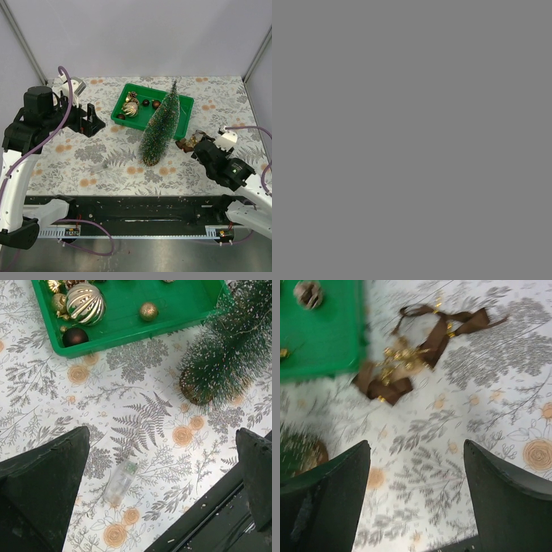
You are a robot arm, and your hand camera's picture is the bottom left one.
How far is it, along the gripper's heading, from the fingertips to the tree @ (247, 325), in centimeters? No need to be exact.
18 centimetres.
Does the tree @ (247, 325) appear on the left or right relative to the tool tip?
Right.
